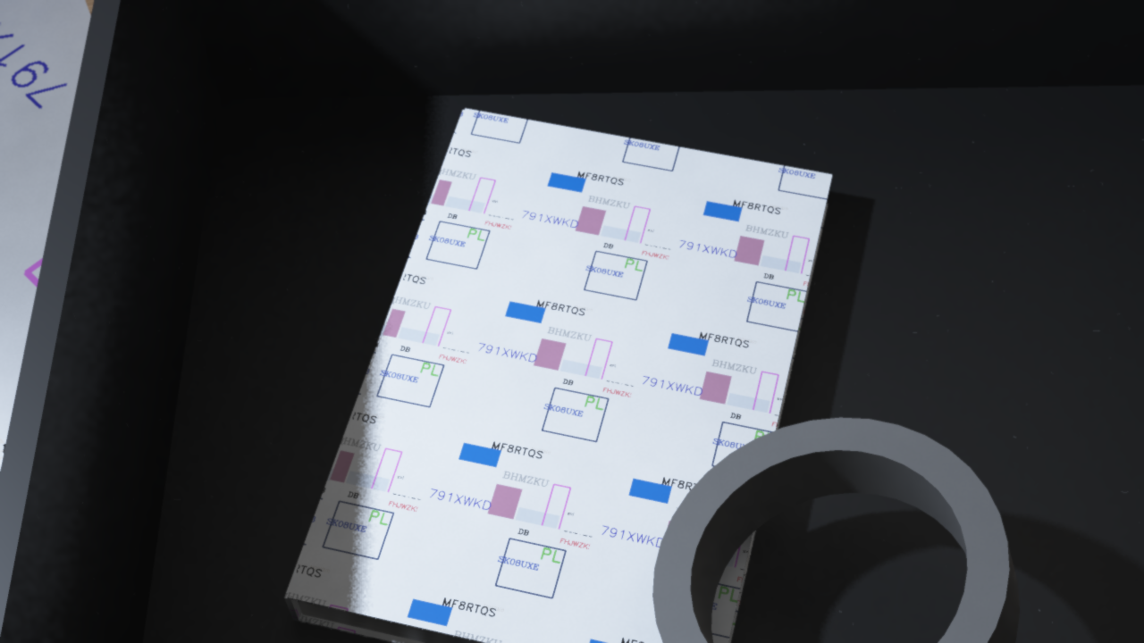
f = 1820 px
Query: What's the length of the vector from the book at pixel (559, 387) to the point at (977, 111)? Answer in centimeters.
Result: 19.2 centimetres
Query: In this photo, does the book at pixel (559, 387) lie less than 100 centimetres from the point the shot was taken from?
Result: yes
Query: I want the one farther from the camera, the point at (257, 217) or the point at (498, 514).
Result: the point at (257, 217)
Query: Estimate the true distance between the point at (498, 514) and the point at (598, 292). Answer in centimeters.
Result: 8.5 centimetres
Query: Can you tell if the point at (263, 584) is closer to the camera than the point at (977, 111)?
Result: yes
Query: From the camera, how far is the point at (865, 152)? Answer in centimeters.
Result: 63.9 centimetres
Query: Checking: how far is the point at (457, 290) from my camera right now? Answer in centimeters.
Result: 59.2 centimetres
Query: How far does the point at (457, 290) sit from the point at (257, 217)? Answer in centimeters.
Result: 8.6 centimetres
